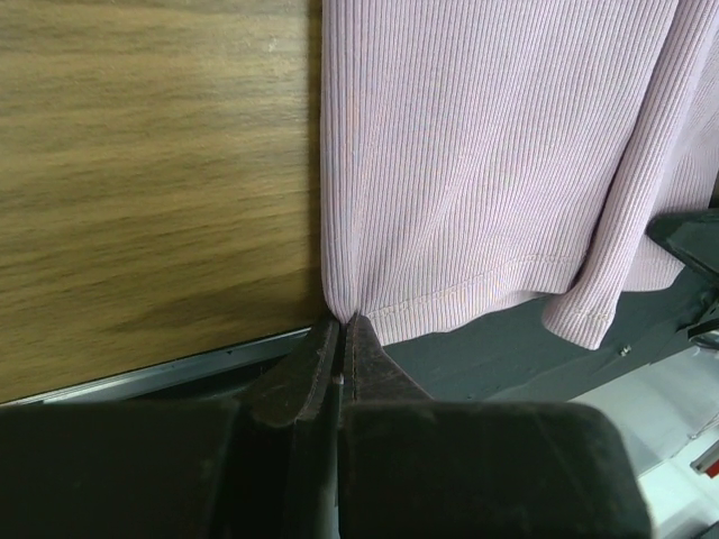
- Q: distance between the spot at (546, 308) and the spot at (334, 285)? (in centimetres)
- 11.0 cm.
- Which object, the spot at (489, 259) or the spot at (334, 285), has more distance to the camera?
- The spot at (489, 259).
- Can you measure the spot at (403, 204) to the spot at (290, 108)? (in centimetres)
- 4.4 cm.
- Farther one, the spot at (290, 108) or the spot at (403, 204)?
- The spot at (403, 204).
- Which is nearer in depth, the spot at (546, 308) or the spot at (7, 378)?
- The spot at (7, 378).
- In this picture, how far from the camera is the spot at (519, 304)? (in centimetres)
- 20.0 cm.
